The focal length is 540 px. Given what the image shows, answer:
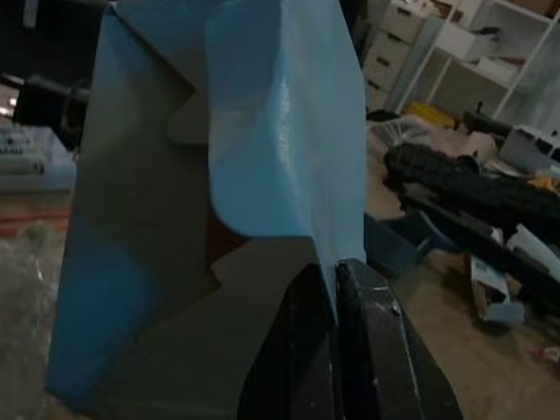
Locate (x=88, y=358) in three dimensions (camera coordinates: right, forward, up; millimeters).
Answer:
(-43, 121, -33)

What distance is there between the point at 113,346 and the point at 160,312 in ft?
0.043

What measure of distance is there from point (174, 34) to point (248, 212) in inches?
2.67

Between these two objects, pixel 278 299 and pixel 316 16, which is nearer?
pixel 278 299

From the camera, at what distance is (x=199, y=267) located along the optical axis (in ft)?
0.392

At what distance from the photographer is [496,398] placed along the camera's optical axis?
1.163 feet

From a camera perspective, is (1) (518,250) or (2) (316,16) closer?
(2) (316,16)

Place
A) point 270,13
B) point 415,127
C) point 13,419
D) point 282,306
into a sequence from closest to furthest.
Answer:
point 282,306, point 270,13, point 13,419, point 415,127

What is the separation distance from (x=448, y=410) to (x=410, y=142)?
657 mm

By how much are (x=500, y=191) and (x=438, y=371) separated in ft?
2.015

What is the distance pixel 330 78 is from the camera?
14.2 cm

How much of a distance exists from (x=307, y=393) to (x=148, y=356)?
0.189ft

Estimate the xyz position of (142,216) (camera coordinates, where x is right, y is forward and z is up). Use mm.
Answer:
(-33, 133, -2)

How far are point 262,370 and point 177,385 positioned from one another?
0.140 ft

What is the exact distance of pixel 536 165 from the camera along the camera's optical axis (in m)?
0.909

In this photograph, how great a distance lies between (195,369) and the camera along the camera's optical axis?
0.364ft

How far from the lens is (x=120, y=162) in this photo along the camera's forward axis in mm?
139

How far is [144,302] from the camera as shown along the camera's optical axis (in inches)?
4.83

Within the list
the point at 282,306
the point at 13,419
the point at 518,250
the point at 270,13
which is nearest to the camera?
the point at 282,306

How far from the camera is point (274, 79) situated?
107 mm

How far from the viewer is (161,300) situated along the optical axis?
12.1cm

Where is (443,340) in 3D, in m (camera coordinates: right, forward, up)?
(0.121, 0.395, -0.097)

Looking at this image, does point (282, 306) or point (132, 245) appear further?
point (132, 245)
